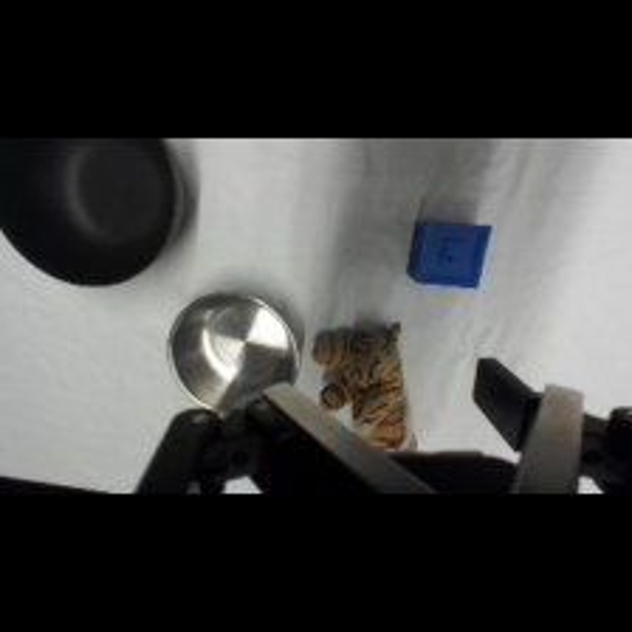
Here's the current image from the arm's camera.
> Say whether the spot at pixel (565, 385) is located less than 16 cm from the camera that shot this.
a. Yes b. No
b
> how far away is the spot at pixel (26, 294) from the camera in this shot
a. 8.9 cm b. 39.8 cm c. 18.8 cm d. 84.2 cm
b
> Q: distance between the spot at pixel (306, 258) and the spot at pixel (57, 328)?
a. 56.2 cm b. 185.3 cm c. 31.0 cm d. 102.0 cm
c
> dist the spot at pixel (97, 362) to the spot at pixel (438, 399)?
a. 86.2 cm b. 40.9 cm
b
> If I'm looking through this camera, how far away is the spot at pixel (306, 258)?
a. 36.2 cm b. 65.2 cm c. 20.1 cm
a
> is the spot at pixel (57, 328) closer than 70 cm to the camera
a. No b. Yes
b
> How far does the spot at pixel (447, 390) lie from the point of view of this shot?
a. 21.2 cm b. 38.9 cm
b
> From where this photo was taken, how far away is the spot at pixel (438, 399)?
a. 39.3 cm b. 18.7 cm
a
